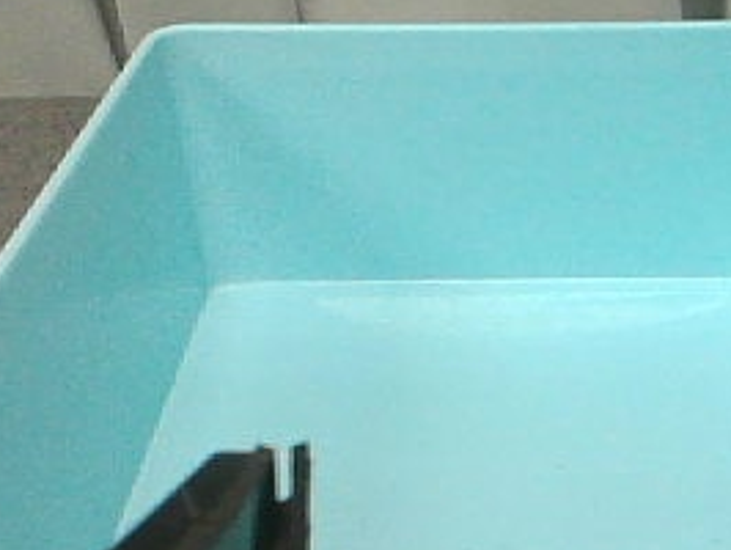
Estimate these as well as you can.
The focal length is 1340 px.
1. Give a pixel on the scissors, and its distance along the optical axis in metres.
Not found
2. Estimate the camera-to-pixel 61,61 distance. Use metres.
0.672
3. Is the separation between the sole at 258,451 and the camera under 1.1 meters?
Not in this picture
